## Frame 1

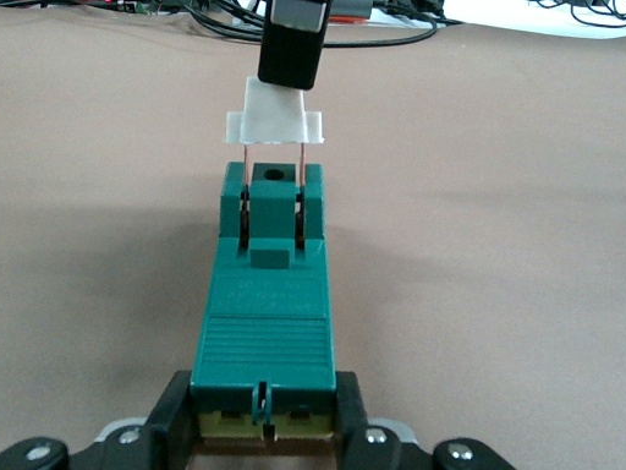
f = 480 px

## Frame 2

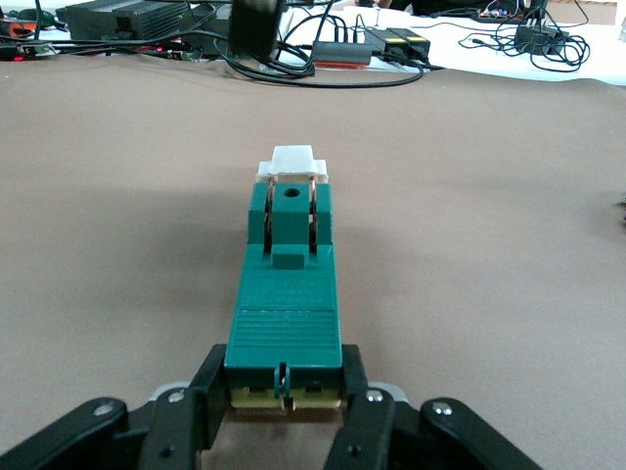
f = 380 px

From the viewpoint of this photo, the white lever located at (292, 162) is 211 mm away.
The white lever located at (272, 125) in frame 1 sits 195 mm from the camera.
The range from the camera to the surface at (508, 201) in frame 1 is 279 mm.
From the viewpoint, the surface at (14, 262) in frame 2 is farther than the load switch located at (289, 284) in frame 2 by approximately 50 mm.
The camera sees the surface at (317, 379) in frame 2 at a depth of 137 mm.
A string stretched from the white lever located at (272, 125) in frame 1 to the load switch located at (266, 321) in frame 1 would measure 83 mm.
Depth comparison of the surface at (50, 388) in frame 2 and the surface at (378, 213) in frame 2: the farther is the surface at (378, 213) in frame 2.
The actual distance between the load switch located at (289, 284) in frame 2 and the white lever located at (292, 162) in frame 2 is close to 77 mm.
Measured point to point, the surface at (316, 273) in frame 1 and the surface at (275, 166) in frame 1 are 53 mm apart.
